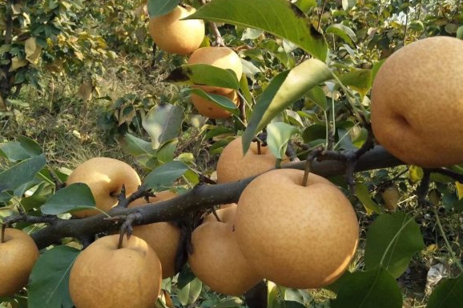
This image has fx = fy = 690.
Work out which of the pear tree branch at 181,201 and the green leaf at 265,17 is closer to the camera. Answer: green leaf
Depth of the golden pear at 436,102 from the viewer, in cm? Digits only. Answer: 42.9
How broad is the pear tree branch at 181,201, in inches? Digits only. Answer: 0.7
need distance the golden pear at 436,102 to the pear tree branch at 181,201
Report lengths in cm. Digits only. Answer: 25.0
